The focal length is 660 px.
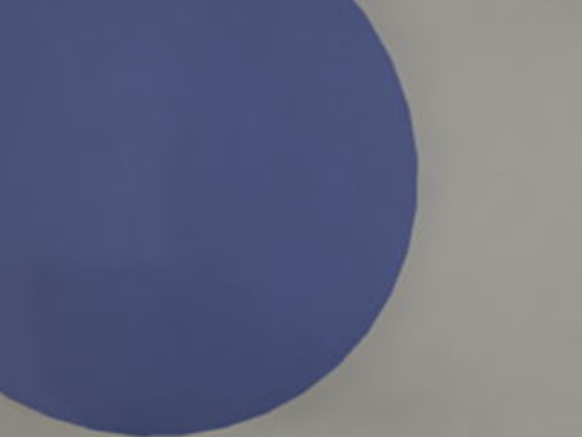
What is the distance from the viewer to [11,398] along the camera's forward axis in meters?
0.14

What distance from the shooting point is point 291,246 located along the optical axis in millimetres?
125

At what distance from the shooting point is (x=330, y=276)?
0.13 m

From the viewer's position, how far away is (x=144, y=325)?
131mm

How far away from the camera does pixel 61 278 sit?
0.421 feet

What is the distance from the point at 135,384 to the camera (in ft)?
0.44

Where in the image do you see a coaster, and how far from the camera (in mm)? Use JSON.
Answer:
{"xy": [136, 160], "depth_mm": 122}

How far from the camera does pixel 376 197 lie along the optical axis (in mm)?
123

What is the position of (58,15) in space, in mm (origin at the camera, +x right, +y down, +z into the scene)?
(-41, -35, 115)

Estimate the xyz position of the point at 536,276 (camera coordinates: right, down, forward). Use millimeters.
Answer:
(48, 11, 130)

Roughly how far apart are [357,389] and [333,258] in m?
0.03

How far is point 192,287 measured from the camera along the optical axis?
0.13 metres
